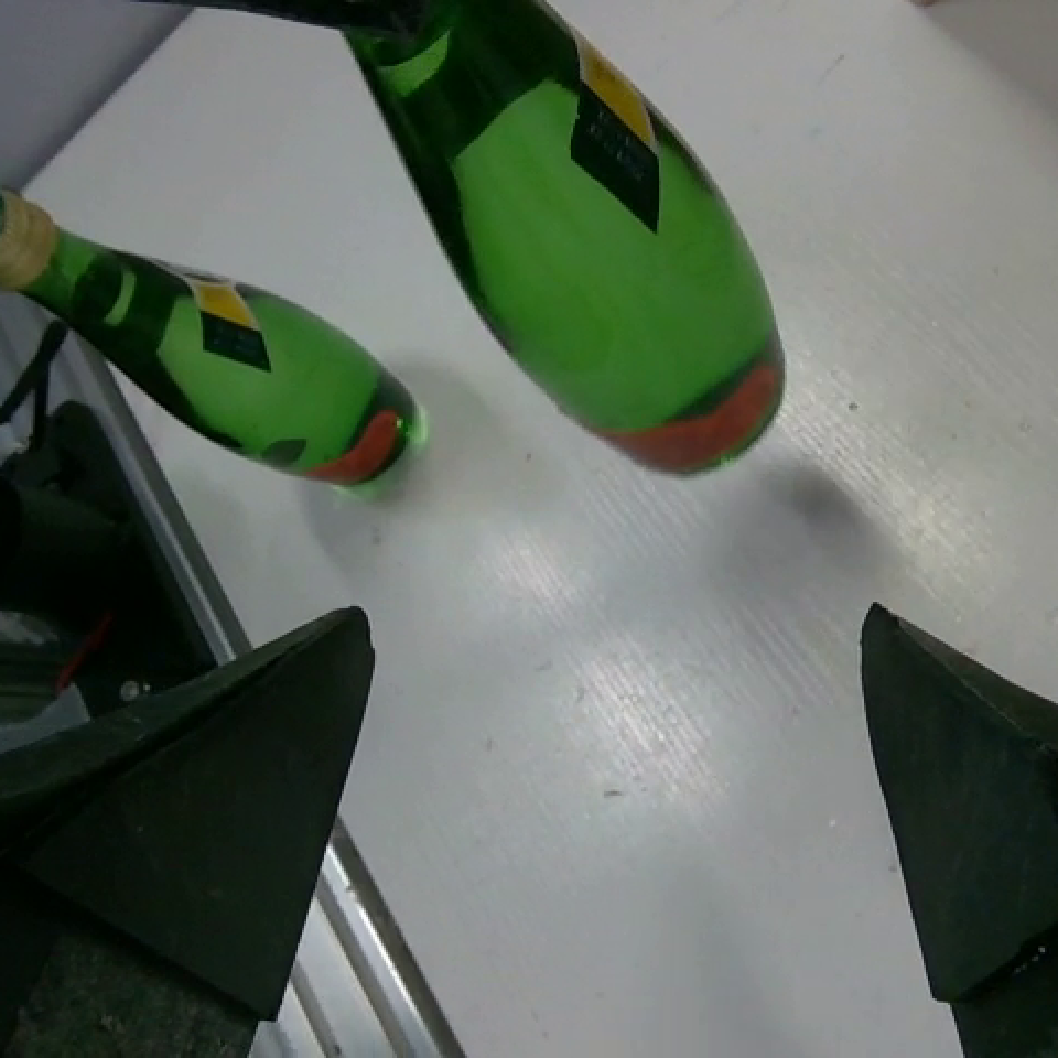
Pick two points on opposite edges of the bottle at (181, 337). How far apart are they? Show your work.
True span ≈ 4.9 cm
Opposite edges: (152, 396), (213, 275)
Span in the image = sqrt((213 - 152)^2 + (396 - 275)^2) = 136 px
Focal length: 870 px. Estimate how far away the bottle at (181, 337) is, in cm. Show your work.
Depth = focal length * true span / span in the image = 870 * 4.9 / 136 = 31.3 cm
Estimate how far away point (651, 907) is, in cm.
32.6
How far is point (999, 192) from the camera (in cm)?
34.4
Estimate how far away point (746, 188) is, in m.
0.383
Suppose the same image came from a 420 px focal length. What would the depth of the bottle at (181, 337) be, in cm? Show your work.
Depth = focal length * true span / span in the image = 420 * 4.9 / 136 = 15.1 cm
